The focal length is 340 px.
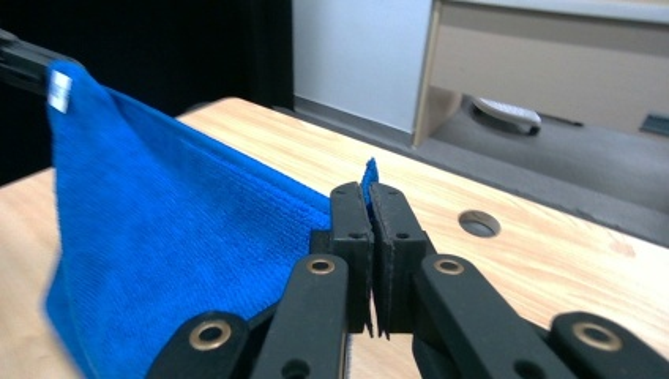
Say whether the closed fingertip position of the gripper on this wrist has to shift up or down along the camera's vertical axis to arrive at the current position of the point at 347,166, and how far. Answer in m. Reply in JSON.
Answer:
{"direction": "up", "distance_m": 0.040}

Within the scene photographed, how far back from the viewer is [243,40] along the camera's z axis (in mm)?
1607

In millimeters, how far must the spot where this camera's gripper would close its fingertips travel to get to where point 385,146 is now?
1622

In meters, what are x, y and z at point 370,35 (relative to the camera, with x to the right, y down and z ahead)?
(0.165, -0.697, 1.554)

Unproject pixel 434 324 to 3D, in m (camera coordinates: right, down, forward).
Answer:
(0.019, 0.025, 0.063)

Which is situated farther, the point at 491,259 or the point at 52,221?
the point at 52,221

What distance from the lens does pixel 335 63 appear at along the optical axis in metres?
1.74

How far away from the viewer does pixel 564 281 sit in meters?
0.35

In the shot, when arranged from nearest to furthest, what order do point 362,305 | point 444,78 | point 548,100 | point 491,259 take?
1. point 362,305
2. point 491,259
3. point 548,100
4. point 444,78

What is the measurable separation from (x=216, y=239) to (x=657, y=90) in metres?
1.47

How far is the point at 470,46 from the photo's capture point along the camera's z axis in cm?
136.3

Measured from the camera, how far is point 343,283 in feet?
0.21

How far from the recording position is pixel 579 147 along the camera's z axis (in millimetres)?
1691

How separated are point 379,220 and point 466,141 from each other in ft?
5.91

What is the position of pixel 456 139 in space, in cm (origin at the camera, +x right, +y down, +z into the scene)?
(63.4, -25.4, 176.6)

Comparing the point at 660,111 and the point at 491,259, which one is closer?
the point at 491,259

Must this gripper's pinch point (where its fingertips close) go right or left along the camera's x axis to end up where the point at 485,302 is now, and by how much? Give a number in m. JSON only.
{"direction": "right", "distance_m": 0.017}

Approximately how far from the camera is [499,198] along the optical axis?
18.10 inches

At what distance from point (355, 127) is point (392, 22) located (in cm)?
55.2

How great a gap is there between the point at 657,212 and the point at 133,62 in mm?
2076

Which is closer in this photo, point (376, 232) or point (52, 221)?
point (376, 232)

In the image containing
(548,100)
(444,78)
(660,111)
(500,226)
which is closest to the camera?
(500,226)

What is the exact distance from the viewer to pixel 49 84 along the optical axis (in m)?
0.21

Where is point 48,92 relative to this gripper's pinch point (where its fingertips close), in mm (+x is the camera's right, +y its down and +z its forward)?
(-185, -66, 98)

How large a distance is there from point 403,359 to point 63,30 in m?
1.34

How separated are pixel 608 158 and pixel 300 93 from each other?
1594 millimetres

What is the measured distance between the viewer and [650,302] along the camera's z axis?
332mm
